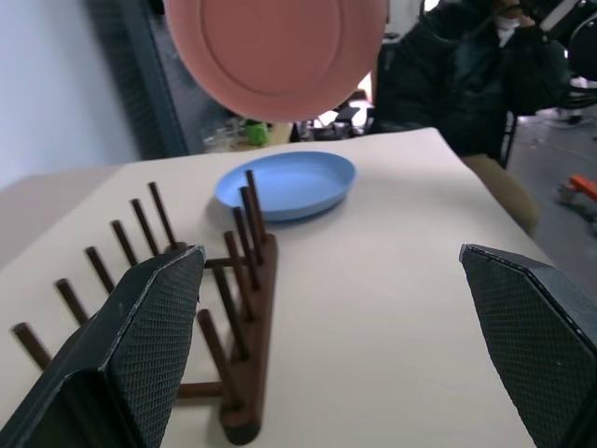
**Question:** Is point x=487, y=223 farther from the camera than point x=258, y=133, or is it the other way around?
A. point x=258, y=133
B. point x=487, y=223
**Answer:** A.

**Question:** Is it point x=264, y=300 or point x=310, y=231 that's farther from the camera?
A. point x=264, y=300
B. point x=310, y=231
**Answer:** B.

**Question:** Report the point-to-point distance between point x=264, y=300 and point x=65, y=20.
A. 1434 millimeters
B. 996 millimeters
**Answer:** B.

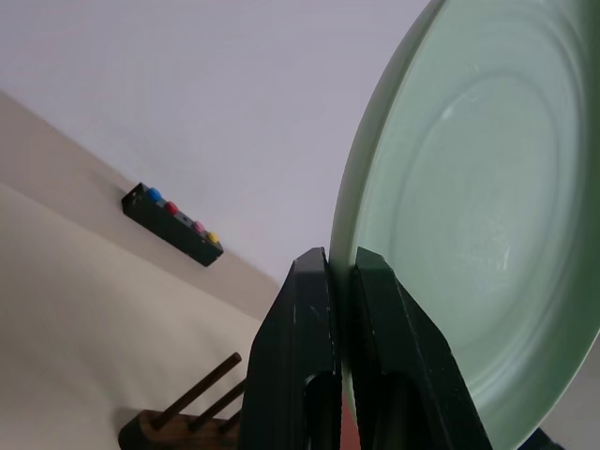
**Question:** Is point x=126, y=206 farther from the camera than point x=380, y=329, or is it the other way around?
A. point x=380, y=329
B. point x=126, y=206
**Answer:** B.

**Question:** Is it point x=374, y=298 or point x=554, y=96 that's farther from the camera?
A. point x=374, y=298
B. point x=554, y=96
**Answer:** B.

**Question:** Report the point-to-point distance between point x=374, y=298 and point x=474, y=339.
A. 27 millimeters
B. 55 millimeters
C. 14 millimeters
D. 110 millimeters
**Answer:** D.

